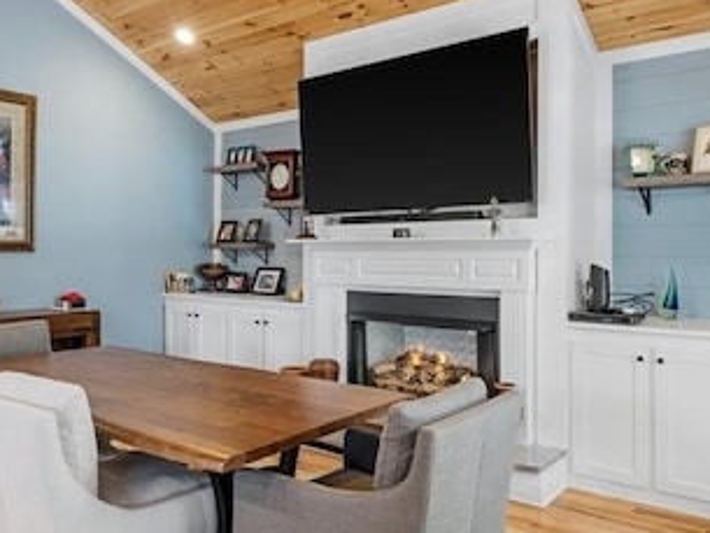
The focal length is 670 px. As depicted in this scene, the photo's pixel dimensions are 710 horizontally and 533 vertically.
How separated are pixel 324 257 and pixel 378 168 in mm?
711

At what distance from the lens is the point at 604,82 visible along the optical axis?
4.01m

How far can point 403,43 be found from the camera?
4089 mm

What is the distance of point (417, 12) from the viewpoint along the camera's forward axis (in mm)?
4004

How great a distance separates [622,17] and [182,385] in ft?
9.88

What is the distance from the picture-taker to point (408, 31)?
4.06m

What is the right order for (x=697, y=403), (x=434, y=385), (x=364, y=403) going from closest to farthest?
1. (x=364, y=403)
2. (x=697, y=403)
3. (x=434, y=385)

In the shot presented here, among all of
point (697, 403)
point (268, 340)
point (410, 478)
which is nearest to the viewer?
point (410, 478)

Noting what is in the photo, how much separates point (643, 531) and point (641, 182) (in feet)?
5.81

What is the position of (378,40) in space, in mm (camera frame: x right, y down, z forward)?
(137, -1431, 4195)

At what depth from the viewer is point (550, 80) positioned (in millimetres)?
3529

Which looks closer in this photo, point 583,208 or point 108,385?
point 108,385

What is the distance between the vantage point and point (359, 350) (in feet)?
14.2

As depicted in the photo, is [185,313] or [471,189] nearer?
[471,189]

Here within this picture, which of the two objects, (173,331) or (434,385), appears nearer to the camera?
(434,385)

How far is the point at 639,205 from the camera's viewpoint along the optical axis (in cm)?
393

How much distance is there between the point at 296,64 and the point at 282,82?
31 centimetres

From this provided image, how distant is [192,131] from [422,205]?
275cm

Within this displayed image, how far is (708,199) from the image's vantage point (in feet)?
12.2

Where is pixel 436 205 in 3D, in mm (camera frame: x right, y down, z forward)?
(453, -349, 3820)

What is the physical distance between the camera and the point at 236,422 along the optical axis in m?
1.99

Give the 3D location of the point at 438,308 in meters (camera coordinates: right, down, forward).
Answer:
(0.47, 0.24, 3.91)

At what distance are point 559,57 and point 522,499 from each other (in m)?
2.25
